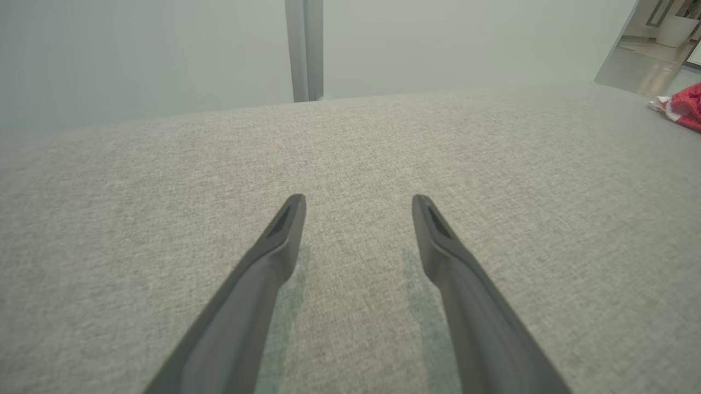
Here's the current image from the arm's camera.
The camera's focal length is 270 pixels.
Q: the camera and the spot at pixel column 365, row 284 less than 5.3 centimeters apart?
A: no
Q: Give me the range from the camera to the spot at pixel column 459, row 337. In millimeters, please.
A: 64 millimeters
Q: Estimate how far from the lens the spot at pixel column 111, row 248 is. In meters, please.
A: 0.111 meters
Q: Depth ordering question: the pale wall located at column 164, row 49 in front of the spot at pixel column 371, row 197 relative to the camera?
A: no
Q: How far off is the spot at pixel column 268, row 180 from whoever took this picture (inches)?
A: 6.0 inches
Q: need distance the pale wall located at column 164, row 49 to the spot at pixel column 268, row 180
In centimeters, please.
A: 43.9 centimeters
